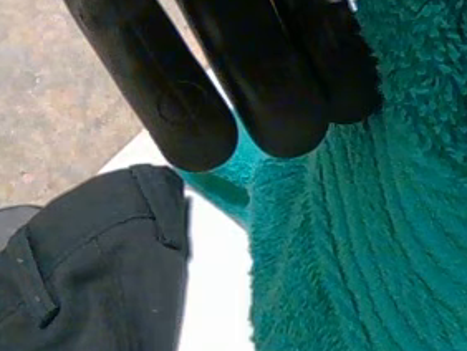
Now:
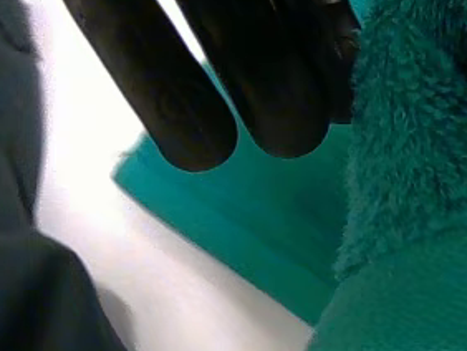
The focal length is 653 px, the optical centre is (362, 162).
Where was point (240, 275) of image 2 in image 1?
out of view
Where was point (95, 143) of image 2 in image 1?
out of view
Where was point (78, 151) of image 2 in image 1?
out of view
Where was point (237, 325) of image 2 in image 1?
out of view
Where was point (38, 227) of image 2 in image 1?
out of view
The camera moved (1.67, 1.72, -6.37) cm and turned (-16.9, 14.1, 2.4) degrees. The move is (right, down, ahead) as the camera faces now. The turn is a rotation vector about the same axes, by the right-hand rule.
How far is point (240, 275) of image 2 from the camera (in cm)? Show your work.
Match in image 1: out of view, so can't triangulate
Estimated depth ≈ 23.0 cm
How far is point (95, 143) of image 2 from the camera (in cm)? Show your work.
Match in image 1: out of view, so can't triangulate
Estimated depth ≈ 29.8 cm
